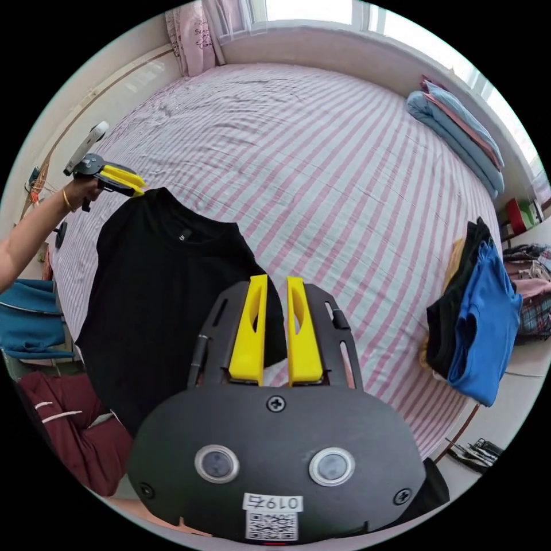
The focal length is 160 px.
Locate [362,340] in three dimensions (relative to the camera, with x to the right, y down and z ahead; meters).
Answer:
(0.155, 0.113, 0.258)

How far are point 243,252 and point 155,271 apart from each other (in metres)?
0.208

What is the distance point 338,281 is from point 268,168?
29.6cm

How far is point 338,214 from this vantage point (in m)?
0.297

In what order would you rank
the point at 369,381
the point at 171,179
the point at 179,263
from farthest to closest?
the point at 171,179, the point at 179,263, the point at 369,381

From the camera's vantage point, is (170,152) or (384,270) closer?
(384,270)

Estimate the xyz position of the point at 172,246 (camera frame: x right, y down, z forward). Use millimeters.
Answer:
(-229, -69, 302)

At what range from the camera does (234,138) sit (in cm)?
35.2

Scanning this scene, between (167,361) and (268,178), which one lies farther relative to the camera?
(268,178)

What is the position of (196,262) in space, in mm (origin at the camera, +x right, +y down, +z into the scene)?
(-164, -31, 296)

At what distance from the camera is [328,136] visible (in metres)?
0.334

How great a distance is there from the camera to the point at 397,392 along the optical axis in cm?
22.8

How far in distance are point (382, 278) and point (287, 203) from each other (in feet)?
0.788

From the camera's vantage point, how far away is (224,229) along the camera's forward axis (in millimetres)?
295

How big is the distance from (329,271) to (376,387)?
9.96 inches

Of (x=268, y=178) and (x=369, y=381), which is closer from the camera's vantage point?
(x=369, y=381)

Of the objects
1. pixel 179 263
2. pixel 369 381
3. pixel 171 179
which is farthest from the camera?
pixel 171 179

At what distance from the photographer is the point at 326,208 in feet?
0.986

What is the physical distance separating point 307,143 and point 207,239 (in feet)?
1.162

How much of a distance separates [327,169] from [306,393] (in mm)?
413

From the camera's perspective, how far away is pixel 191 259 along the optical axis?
0.298 metres

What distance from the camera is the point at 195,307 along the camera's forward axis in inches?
11.06

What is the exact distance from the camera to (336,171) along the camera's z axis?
315 millimetres
